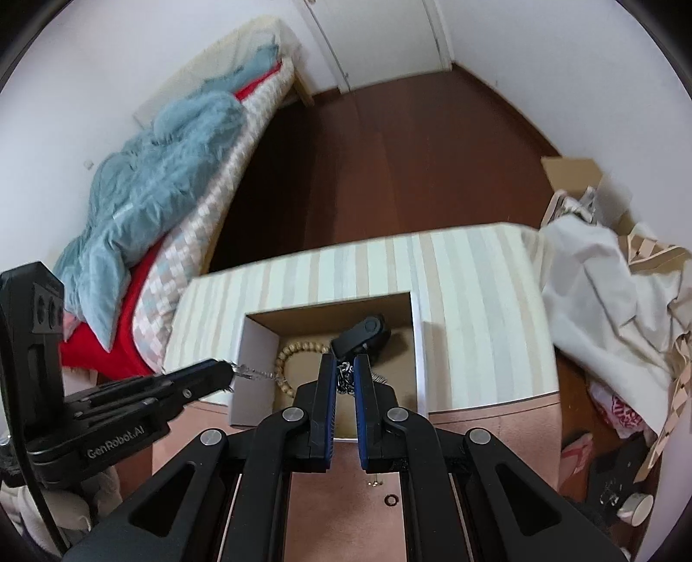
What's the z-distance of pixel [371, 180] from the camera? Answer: approximately 1.063 metres
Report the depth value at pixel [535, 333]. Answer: approximately 0.219 metres
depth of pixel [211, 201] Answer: approximately 0.623 metres
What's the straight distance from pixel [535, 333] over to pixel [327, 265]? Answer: approximately 0.265 metres
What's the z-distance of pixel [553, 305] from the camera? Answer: approximately 0.515 metres
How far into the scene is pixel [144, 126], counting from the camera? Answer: approximately 1.591 metres
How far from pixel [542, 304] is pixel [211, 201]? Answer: approximately 0.740 metres
